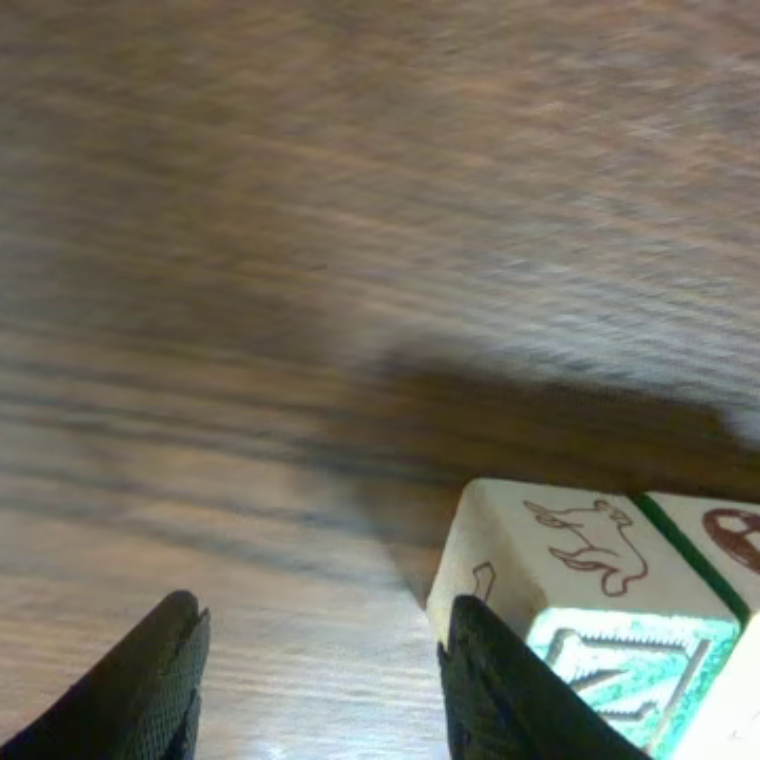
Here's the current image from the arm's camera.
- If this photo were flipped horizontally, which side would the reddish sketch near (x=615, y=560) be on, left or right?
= left
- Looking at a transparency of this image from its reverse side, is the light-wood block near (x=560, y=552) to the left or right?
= left
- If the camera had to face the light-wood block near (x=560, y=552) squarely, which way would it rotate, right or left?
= right
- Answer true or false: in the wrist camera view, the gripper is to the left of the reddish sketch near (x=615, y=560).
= true
